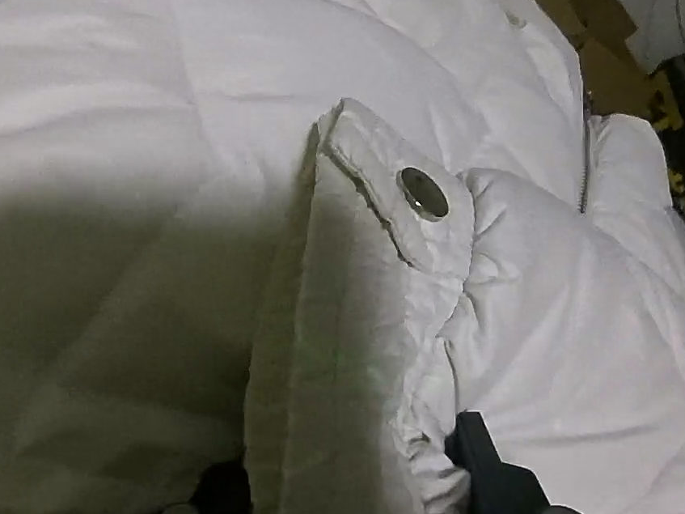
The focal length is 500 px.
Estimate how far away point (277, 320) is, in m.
0.105
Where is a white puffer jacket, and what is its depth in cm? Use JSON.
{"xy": [154, 91], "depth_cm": 12.4}
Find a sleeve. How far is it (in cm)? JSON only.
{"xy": [348, 318], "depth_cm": 10.3}
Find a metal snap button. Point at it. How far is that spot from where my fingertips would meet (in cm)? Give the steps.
Where the fingertips would meet: at (373, 422), depth ≈ 13.1 cm
Metal snap button: at (422, 193), depth ≈ 12.9 cm
Forward = object depth - fingertip depth = 12.9 - 13.1 = -0.2 cm
Right of the fingertips ≈ 1.3 cm
Down from the fingertips ≈ -6.1 cm
Total distance = √(forward² + right² + down²) = √((-0.2)² + 1.3² + (-6.1)²) = 6.2 cm
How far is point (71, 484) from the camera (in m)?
0.085
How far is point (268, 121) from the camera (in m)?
0.144
